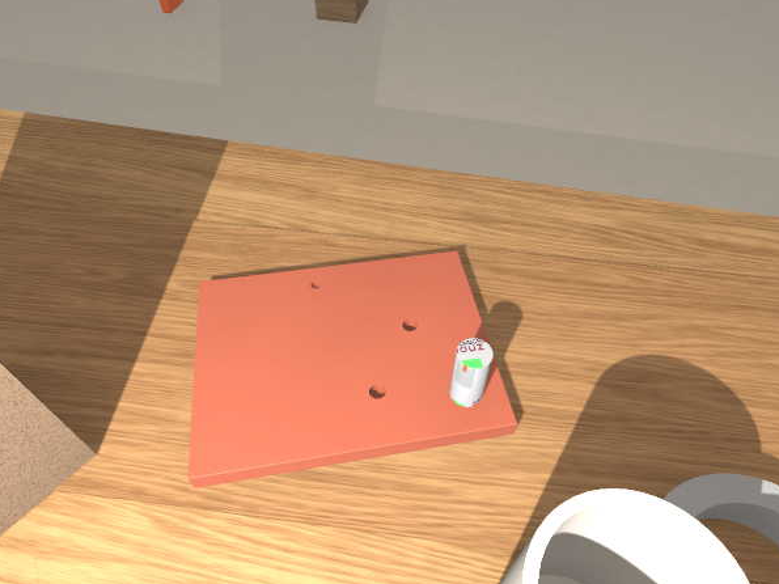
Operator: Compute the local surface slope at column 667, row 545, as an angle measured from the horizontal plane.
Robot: 90 deg.
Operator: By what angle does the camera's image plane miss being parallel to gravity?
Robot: 49 deg.
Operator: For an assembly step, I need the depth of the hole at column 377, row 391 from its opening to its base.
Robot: 6 millimeters.
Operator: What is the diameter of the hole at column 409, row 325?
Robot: 9 millimeters.
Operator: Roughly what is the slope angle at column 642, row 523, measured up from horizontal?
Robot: 90 deg.
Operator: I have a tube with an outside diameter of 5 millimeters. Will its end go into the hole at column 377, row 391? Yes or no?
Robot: Yes.
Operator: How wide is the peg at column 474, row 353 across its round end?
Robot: 19 millimeters.
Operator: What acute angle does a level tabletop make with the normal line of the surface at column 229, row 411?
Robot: 90 deg.
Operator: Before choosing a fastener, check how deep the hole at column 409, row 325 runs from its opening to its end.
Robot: 7 millimeters.
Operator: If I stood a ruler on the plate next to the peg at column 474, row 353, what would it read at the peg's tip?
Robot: 39 millimeters.
